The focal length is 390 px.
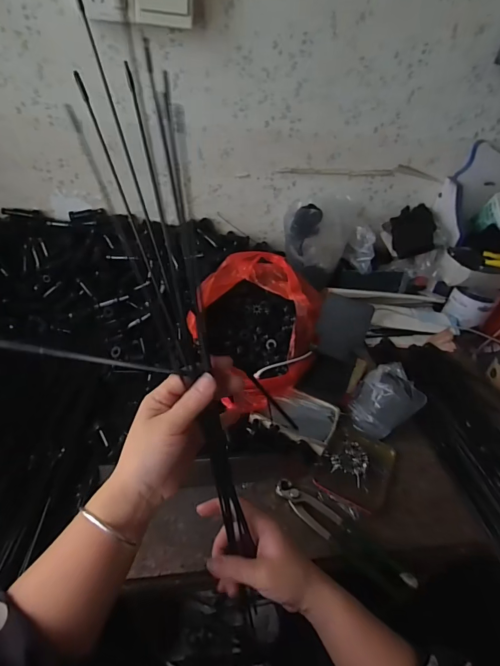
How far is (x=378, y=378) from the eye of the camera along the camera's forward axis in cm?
63.8

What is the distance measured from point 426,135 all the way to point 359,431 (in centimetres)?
62.4

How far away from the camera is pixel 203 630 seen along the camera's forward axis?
100.4 cm

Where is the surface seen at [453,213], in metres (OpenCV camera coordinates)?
(0.445, -0.263, 0.858)

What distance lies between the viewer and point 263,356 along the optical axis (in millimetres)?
665

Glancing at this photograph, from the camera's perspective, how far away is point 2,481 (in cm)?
48.9

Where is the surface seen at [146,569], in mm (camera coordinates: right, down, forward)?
(-123, 283, 469)

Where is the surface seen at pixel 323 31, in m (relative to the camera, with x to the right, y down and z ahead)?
(0.125, -0.516, 0.671)

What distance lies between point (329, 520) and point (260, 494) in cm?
9.8

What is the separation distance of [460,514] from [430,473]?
0.07 meters

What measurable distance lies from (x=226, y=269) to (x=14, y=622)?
55.1 cm

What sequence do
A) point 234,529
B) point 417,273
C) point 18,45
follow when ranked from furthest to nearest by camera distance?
point 417,273 → point 18,45 → point 234,529

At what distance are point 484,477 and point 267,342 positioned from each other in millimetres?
383

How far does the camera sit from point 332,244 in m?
0.81

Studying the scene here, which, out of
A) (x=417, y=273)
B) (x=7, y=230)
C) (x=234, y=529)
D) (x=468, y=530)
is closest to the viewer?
(x=234, y=529)

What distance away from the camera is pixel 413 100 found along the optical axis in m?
0.76

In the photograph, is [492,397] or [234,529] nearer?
[234,529]

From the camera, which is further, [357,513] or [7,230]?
[7,230]

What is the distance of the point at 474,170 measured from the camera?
0.85 metres

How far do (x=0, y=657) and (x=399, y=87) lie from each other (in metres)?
0.94

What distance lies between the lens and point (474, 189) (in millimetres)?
884

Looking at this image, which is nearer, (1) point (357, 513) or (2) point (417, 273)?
(1) point (357, 513)

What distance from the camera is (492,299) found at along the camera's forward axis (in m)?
0.84
